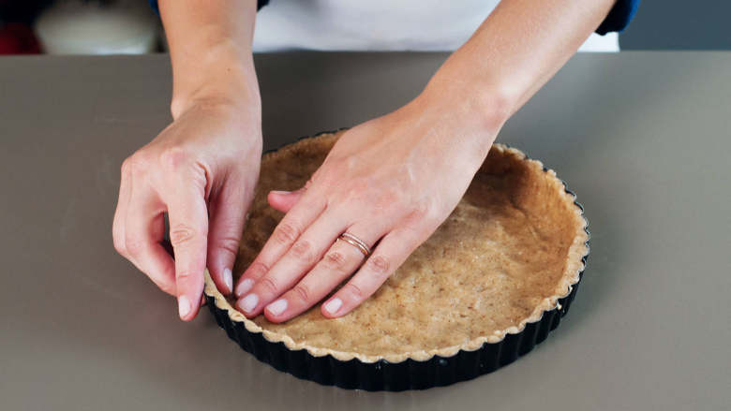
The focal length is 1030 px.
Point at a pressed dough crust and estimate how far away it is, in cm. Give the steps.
Position in the image: (444, 271)
Endpoints: (205, 291), (585, 243)
Span in the image = √((585 − 205)² + (291 − 243)²) = 383 px
True span ≈ 24.8 cm
Distance = focal length × true span ÷ span in the image = 1030 × 24.8 ÷ 383 = 66.7 cm
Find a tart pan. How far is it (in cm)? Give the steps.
Position in the image: (407, 367)
Endpoints: (232, 339), (559, 322)
Span in the image = √((559 − 232)² + (339 − 322)²) = 327 px
True span ≈ 18.8 cm
Distance = focal length × true span ÷ span in the image = 1030 × 18.8 ÷ 327 = 59.2 cm
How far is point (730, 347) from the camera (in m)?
0.611
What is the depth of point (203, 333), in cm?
63.9
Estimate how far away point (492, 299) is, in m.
0.648
